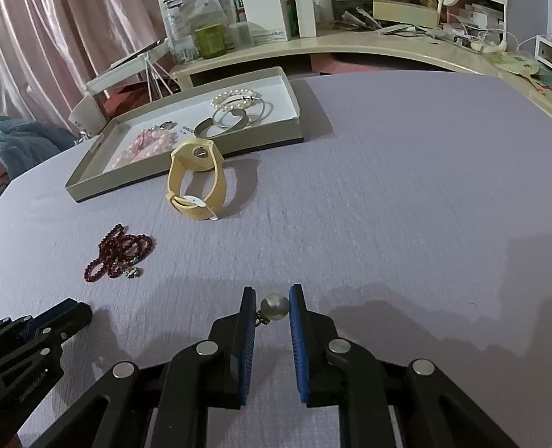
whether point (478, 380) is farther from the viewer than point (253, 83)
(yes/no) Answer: no
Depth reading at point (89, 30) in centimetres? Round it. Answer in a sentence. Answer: Along the camera's viewing axis, point (89, 30) is 68 centimeters out.
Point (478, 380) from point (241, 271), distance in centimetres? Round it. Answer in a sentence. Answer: Point (478, 380) and point (241, 271) sit about 17 centimeters from each other.
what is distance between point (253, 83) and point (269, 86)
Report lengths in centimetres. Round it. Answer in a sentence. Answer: The distance of point (253, 83) from point (269, 86) is about 3 centimeters.
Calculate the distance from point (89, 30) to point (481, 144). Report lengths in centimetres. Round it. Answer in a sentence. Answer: The direct distance between point (89, 30) and point (481, 144) works out to 126 centimeters.
